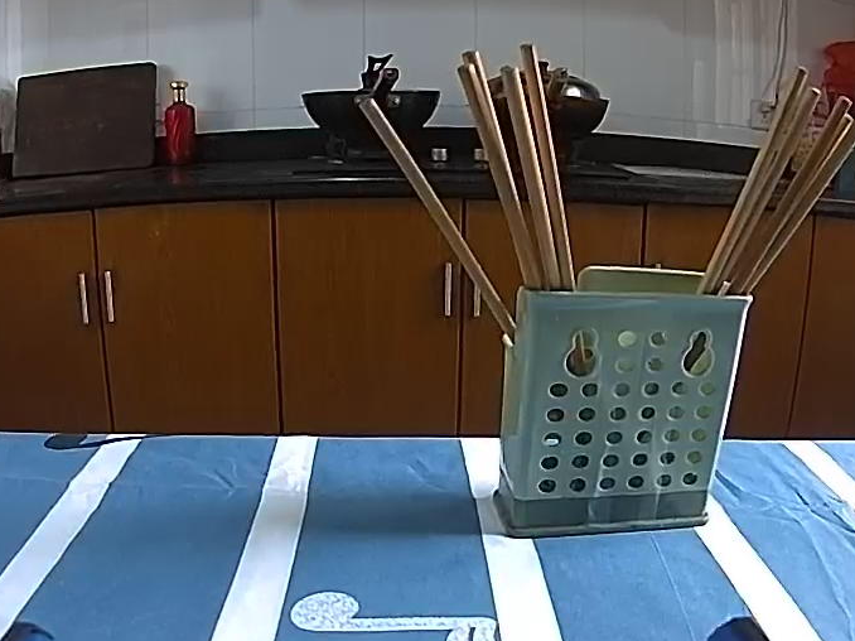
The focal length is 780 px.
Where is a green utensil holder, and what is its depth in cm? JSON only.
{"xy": [616, 382], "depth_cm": 39.9}
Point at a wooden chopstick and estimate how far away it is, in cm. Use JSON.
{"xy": [489, 143], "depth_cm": 32.6}
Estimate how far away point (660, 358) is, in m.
0.396
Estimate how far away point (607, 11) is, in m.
1.837
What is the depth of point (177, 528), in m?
0.435
